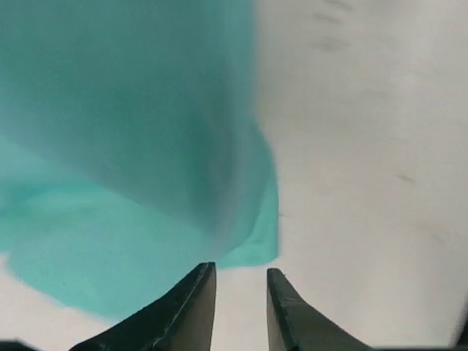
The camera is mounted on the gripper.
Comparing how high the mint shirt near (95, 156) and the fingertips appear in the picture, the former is higher.
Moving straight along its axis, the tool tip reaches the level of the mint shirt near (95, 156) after 89 millimeters.
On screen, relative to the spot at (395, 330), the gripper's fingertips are higher.
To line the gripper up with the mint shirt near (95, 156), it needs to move 84 millimeters to the left.
